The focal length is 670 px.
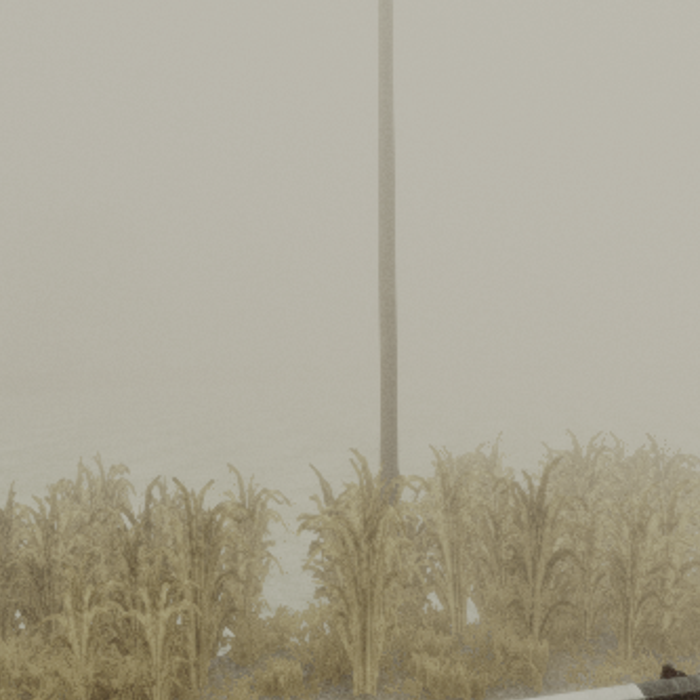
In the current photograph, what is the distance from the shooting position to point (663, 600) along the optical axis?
7.19m

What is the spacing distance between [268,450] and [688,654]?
18865 millimetres

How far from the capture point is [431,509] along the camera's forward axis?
7.40m

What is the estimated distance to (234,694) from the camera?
5.60 m

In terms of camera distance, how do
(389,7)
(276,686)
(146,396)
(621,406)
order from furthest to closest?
1. (146,396)
2. (621,406)
3. (389,7)
4. (276,686)

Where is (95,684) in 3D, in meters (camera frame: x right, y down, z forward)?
(-2.13, 2.81, 5.15)

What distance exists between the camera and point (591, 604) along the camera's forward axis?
290 inches

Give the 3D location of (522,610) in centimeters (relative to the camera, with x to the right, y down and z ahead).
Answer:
(169, 266, 686)

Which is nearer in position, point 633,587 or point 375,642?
point 375,642

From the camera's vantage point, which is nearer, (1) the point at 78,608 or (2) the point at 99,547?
(1) the point at 78,608

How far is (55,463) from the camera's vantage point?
2117 centimetres

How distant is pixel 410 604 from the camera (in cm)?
779

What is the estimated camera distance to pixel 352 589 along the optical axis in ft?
19.1

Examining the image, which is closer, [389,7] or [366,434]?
[389,7]

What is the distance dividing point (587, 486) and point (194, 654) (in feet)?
23.9

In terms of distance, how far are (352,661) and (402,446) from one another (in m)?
20.0

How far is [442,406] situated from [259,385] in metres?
24.2

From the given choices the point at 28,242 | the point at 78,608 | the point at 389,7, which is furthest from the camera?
the point at 28,242

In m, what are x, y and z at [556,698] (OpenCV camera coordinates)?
(1.19, 2.09, 4.02)

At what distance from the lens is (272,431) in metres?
31.0
